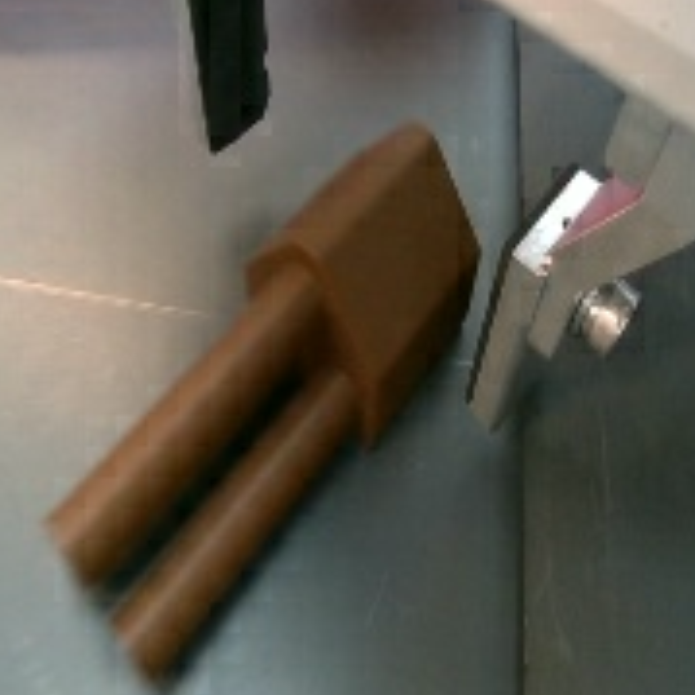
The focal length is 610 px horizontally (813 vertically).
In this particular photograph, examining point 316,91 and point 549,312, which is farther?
point 316,91

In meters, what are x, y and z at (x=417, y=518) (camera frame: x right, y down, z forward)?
(0.015, 0.028, 0.135)

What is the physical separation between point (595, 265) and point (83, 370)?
4.68 inches

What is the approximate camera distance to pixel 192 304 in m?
0.161

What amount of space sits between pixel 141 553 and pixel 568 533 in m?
0.088

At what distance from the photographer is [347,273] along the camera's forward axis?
124 millimetres

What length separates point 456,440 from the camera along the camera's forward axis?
14.5 centimetres

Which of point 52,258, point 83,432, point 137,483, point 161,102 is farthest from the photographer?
point 161,102

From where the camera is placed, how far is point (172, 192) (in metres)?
0.182

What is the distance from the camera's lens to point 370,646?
121mm

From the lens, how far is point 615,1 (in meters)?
0.068

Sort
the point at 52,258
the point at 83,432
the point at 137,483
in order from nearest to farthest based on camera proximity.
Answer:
the point at 137,483 < the point at 83,432 < the point at 52,258

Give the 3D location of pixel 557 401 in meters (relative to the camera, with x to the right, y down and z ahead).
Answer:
(0.045, 0.009, 0.133)

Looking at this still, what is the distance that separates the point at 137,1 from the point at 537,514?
204 mm

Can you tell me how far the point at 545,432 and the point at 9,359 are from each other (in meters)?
0.131

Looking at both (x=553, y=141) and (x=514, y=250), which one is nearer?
(x=514, y=250)

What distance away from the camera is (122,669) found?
0.385 feet

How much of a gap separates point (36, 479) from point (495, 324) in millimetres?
105

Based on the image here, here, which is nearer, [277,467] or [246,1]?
[277,467]

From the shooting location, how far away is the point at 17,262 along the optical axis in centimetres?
16.6

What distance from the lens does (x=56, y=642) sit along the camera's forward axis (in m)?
0.119

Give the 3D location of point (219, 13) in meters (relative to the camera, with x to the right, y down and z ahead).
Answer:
(-0.030, -0.059, 0.140)
